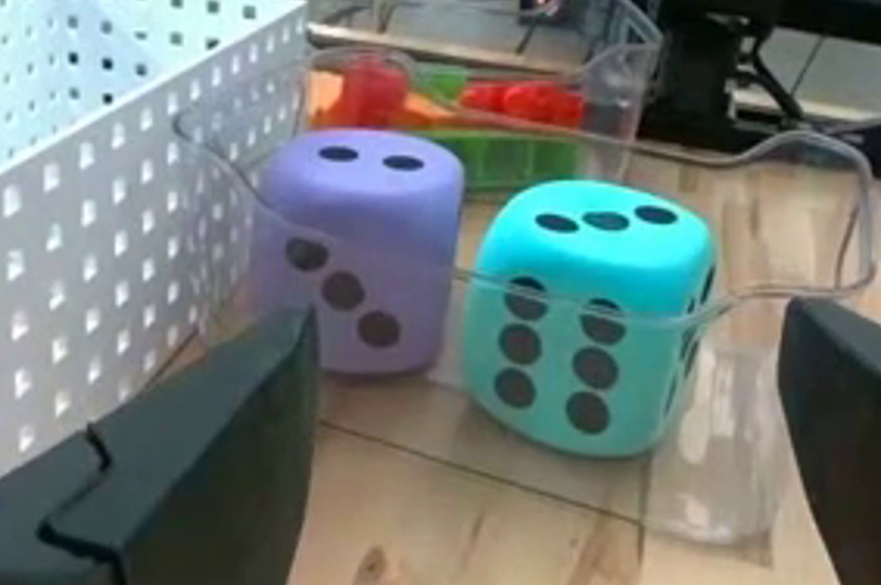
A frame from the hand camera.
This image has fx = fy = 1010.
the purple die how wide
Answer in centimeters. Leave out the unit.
7.8
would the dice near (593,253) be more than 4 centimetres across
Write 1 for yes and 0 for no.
1
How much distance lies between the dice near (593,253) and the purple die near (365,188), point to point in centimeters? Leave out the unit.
9.3
